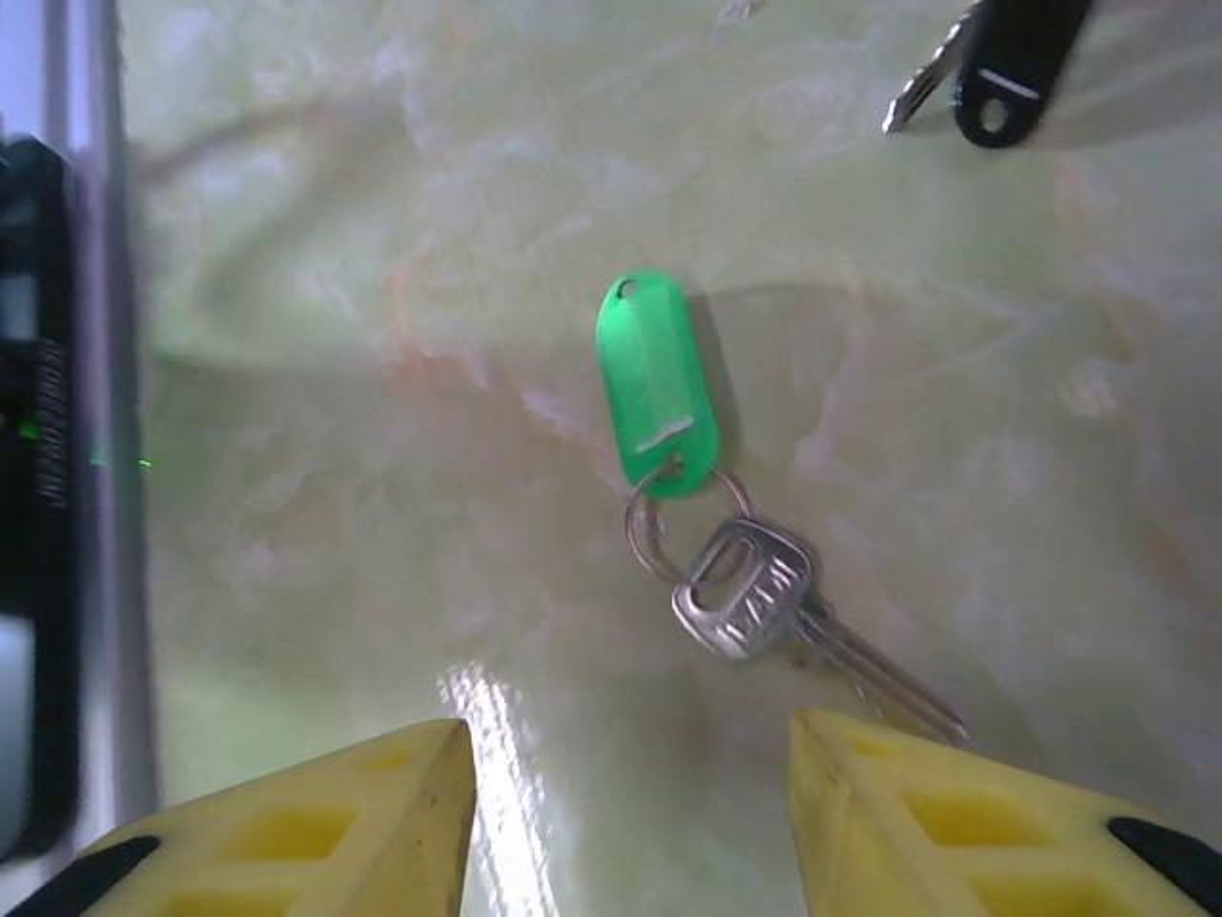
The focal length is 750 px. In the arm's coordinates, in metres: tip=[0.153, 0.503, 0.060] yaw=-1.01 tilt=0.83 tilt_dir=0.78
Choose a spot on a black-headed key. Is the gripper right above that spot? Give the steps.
Black-headed key: pixel (1012, 58)
Going straight down, the gripper lands at: (685, 749)
Gap right in the image ~ 0.074 m
Gap up in the image ~ 0.123 m
Image right, in the arm's axes = (cos(yaw), sin(yaw)) = (cos(-1.01), sin(-1.01)) = (0.532, -0.847)
Image up, in the arm's axes = (-sin(yaw), cos(yaw)) = (0.847, 0.532)
Move = gap right * image right + gap up * image up = 0.074 * (0.532, -0.847) + 0.123 * (0.847, 0.532) = (0.144, 0.003) m
Target = tip + move = (0.153, 0.503) + (0.144, 0.003) = (0.297, 0.506) m
Length of the move = sqrt(0.144**2 + 0.003**2) = 0.144 m
Lined up (within 0.02 m)? 0.144 >= 0.02, so no
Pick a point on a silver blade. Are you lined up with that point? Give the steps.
Silver blade: pixel (755, 593)
Going straight down, the gripper lands at: (685, 749)
Gap right in the image ~ 0.014 m
Gap up in the image ~ 0.026 m
Image right, in the arm's axes = (cos(yaw), sin(yaw)) = (cos(-1.01), sin(-1.01)) = (0.532, -0.847)
Image up, in the arm's axes = (-sin(yaw), cos(yaw)) = (0.847, 0.532)
Move = gap right * image right + gap up * image up = 0.014 * (0.532, -0.847) + 0.026 * (0.847, 0.532) = (0.029, 0.002) m
Target = tip + move = (0.153, 0.503) + (0.029, 0.002) = (0.182, 0.505) m
Length of the move = sqrt(0.029**2 + 0.002**2) = 0.029 m
Lined up (within 0.02 m)? 0.029 >= 0.02, so no
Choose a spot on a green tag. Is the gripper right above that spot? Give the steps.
Green tag: pixel (657, 383)
Going straight down, the gripper lands at: (685, 749)
Gap right in the image ~ 0.000 m
Gap up in the image ~ 0.066 m
Image right, in the arm's axes = (cos(yaw), sin(yaw)) = (cos(-1.01), sin(-1.01)) = (0.532, -0.847)
Image up, in the arm's axes = (-sin(yaw), cos(yaw)) = (0.847, 0.532)
Move = gap right * image right + gap up * image up = 0.000 * (0.532, -0.847) + 0.066 * (0.847, 0.532) = (0.056, 0.035) m
Target = tip + move = (0.153, 0.503) + (0.056, 0.035) = (0.209, 0.538) m
Length of the move = sqrt(0.056**2 + 0.035**2) = 0.066 m
Lined up (within 0.02 m)? 0.066 >= 0.02, so no
